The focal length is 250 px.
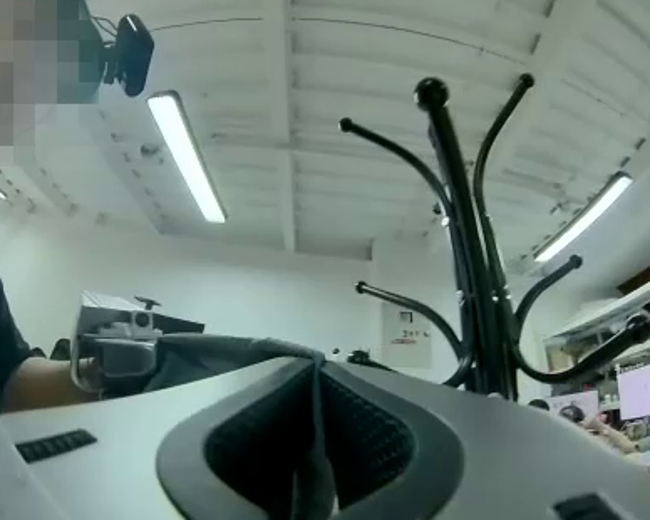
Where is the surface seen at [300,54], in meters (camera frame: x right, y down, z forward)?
(-0.136, -1.184, 1.187)

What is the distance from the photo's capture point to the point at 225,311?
241.6 centimetres

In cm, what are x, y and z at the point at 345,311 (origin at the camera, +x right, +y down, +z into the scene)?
(20.7, 50.9, 250.5)

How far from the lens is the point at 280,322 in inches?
94.76

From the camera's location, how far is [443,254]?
2699 mm

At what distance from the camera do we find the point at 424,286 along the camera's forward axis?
2.463 meters

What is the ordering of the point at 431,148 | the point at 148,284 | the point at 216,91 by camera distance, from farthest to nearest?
the point at 148,284
the point at 431,148
the point at 216,91

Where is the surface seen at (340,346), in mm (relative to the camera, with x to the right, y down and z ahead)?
(149, 809, 2331)

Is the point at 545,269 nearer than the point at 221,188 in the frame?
No

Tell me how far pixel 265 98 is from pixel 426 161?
1.279 m

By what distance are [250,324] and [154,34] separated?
8.028ft

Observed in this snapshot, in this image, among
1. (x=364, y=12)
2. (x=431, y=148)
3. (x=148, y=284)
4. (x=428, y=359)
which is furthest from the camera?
(x=148, y=284)

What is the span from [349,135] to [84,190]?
336.1cm

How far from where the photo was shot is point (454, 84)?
1.241 metres

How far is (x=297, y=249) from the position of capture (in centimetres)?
281.5

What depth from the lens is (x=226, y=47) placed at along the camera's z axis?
45.00 inches

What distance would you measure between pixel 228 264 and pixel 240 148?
4.308 ft

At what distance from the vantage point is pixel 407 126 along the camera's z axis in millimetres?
1554

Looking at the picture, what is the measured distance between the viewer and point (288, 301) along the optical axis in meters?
2.518

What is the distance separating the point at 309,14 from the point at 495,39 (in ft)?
3.454

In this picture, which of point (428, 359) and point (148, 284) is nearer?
point (428, 359)

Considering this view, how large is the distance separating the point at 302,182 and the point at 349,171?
1.386 ft
